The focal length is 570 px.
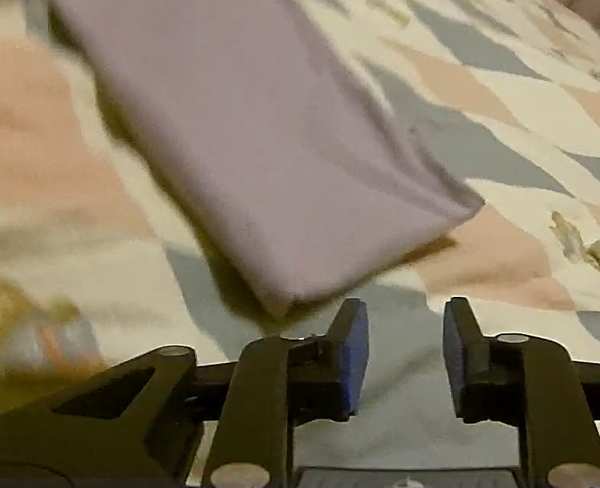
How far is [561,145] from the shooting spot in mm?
564

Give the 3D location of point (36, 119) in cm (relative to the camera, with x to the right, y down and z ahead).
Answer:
(-11.9, -5.1, 22.7)

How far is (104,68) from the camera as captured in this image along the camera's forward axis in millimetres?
261

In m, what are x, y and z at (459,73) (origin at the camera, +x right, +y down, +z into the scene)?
(0.169, -0.183, 0.568)

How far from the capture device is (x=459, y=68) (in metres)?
0.578

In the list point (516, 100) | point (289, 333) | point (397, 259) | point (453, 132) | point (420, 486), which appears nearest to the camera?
point (420, 486)

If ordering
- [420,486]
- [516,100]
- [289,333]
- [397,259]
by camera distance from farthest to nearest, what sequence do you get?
1. [516,100]
2. [397,259]
3. [289,333]
4. [420,486]

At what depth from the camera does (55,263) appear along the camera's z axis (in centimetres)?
19.1

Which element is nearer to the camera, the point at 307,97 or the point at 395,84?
the point at 307,97

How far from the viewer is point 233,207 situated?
23.4 cm

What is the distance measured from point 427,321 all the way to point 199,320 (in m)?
0.113

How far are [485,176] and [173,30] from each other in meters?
0.244

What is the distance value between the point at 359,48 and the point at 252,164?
10.25 inches

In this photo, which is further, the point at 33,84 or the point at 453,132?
the point at 453,132

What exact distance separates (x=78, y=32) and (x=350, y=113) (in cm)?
16.6

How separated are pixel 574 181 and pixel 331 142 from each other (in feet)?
0.977

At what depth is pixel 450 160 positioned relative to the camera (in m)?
0.393

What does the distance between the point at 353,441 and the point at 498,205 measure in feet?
0.746

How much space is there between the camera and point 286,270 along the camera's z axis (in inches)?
8.74

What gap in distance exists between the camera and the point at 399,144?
315 mm

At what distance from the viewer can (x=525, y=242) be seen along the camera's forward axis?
354mm

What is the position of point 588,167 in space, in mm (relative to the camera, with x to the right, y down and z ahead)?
(310, -79, 549)

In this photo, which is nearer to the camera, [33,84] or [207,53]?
[33,84]
